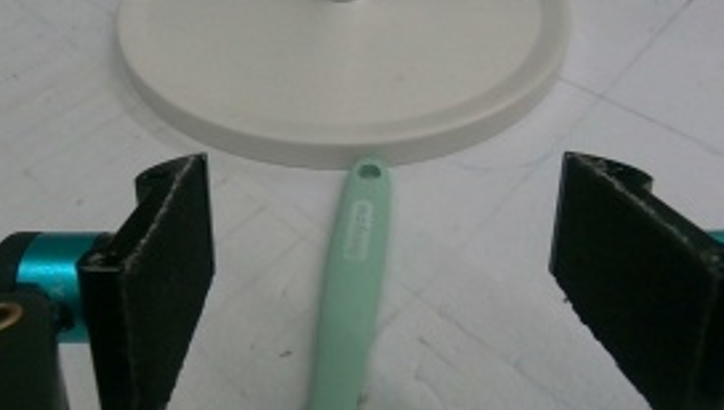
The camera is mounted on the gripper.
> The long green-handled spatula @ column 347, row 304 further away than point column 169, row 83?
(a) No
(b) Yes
(a)
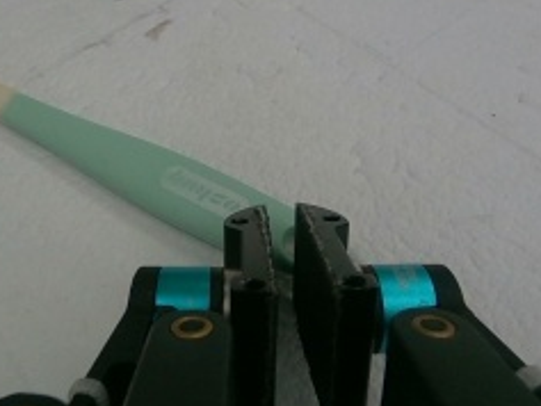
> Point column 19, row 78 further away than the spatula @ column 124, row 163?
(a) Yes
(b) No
(a)
